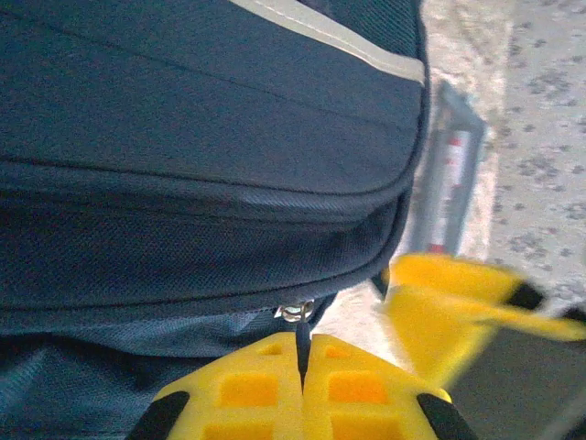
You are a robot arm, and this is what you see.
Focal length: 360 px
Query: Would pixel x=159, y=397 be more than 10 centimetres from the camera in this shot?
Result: no
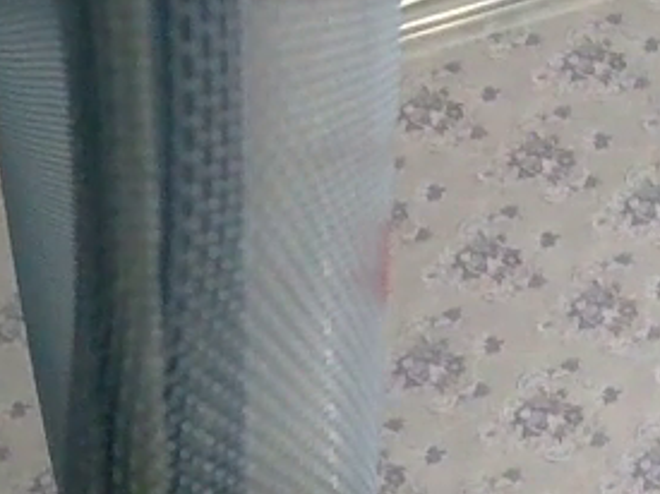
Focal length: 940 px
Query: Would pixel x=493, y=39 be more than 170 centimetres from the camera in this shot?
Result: no
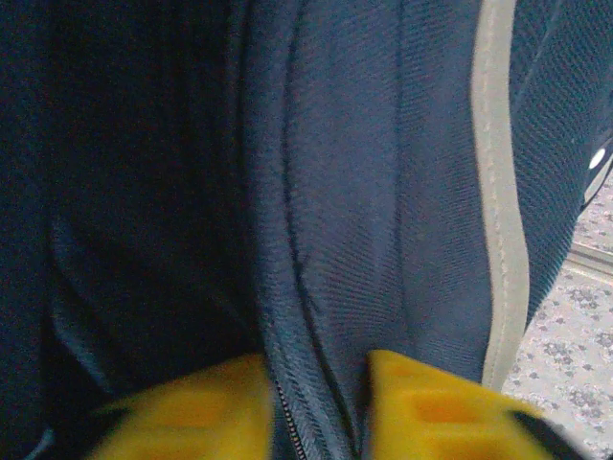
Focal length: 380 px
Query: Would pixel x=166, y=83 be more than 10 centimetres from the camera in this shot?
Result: no
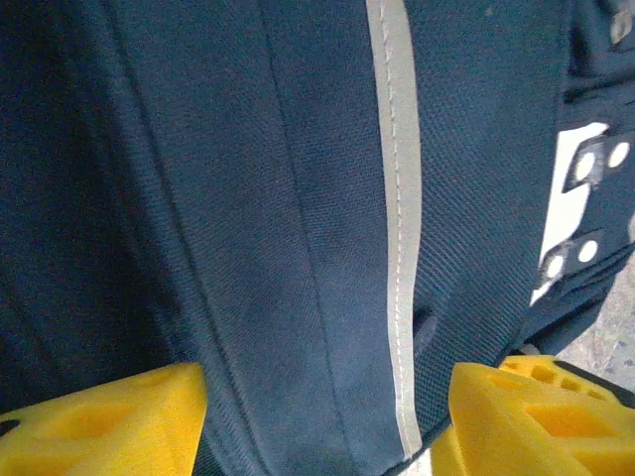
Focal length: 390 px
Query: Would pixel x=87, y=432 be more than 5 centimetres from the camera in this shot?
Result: yes
